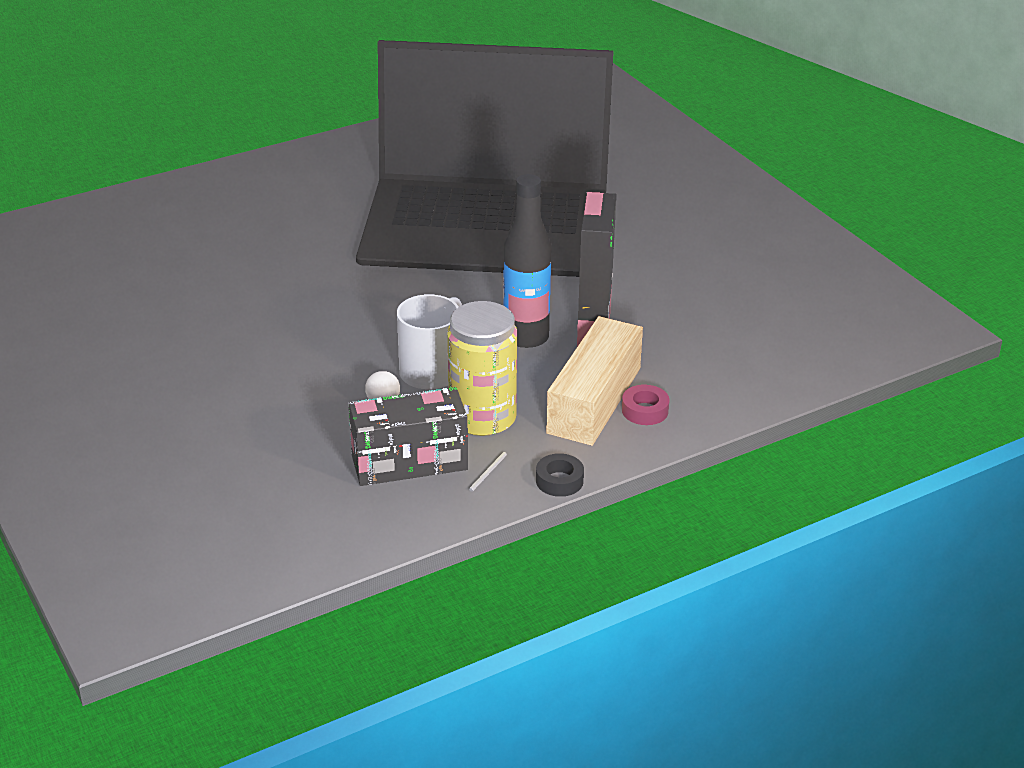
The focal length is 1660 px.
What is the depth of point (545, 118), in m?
2.424
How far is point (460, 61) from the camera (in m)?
2.398
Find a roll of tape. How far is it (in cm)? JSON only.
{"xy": [559, 483], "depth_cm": 190.9}
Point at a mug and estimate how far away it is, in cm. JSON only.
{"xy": [424, 340], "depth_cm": 204.0}
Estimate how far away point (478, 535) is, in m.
1.865
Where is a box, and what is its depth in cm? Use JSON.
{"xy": [408, 436], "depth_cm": 190.5}
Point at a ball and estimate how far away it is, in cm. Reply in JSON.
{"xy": [382, 385], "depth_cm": 202.8}
